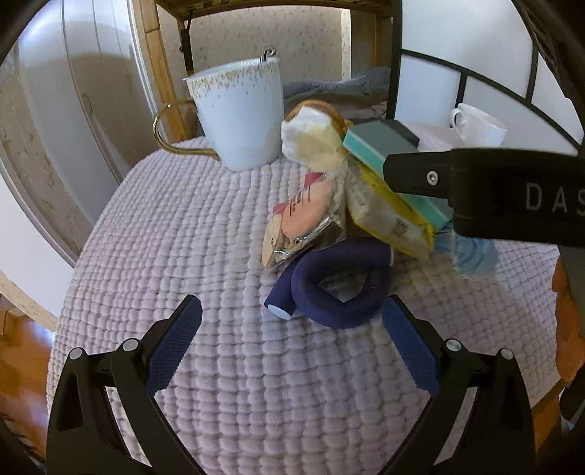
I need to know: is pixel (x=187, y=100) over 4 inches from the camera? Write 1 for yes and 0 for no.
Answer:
1
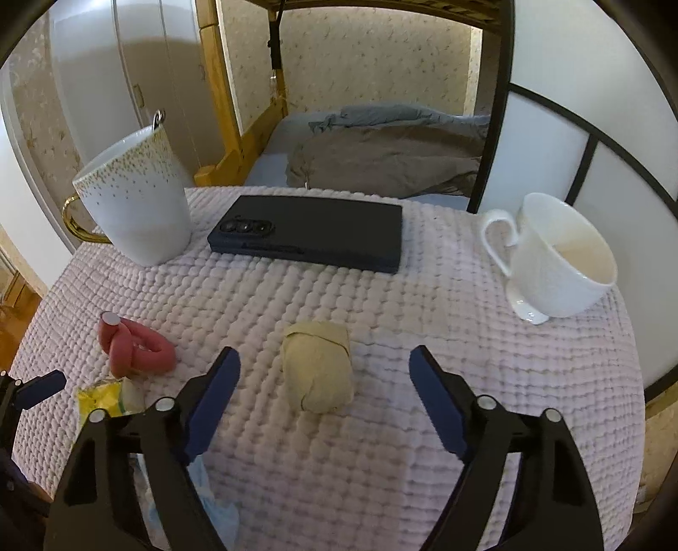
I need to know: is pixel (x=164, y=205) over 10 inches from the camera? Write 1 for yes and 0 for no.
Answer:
0
